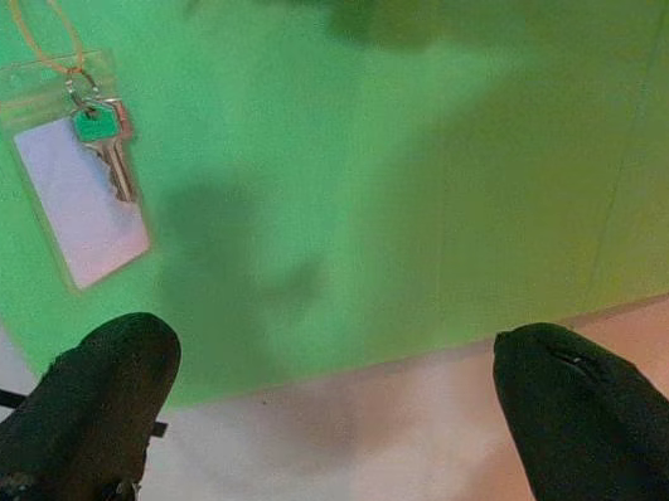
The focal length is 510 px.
### Swinging the camera right or left: which one points it more at the tag at pixel column 100, row 232?
left

### Which way, right or left, is the correct direction to pan the camera to centre the tag at pixel column 100, row 232?
left

